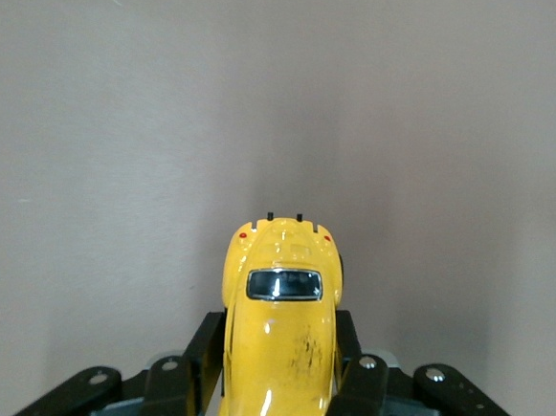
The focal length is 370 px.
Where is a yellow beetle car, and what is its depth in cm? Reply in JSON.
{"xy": [283, 267], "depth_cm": 12.8}
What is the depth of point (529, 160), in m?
0.308
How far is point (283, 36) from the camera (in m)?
0.268
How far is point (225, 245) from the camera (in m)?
0.258
